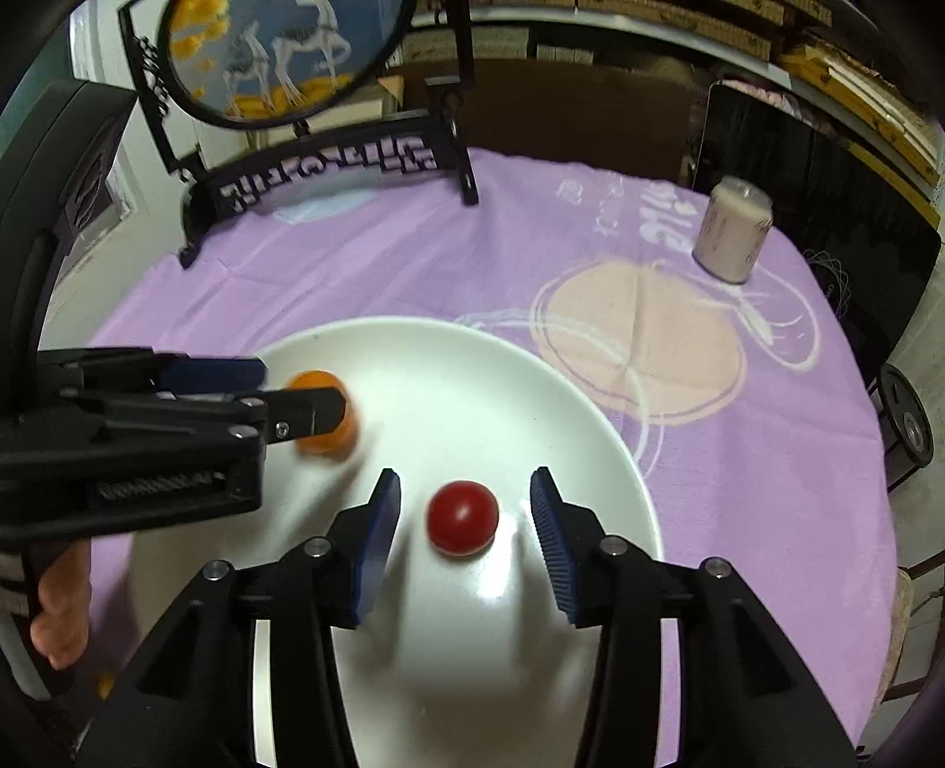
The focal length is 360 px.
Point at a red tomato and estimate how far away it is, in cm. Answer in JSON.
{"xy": [464, 507], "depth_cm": 13.5}
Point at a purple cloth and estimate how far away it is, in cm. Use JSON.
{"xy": [736, 398], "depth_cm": 19.0}
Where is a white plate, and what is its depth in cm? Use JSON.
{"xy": [464, 667], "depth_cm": 11.9}
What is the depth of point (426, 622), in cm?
13.2
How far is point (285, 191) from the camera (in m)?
0.38
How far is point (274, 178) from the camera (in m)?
0.36
